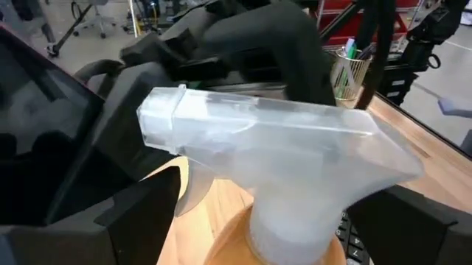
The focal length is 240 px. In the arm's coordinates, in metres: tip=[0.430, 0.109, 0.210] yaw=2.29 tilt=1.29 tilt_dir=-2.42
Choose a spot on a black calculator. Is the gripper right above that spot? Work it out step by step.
Black calculator: pixel (351, 246)
Spot straight below the gripper: (260, 176)
Error right in the picture ≈ 0.122 m
Error up in the picture ≈ 0.070 m (measured in the arm's xy plane; from this camera angle, the point appears below the landing spot)
Picture right, in the arm's axes = (cos(yaw), sin(yaw)) = (cos(2.29), sin(2.29)) = (-0.659, 0.752)
Picture up, in the arm's axes = (-sin(yaw), cos(yaw)) = (-0.752, -0.659)
Move = error right * picture right + error up * picture up = 0.122 * (-0.659, 0.752) + 0.070 * (-0.752, -0.659) = (-0.133, 0.046) m
Goal = tip + move = (0.430, 0.109) + (-0.133, 0.046) = (0.297, 0.155) m
Distance to move = sqrt((-0.133)^2 + 0.046^2) = 0.141 m
Lined up (within 0.02 m)? 0.141 >= 0.02, so no
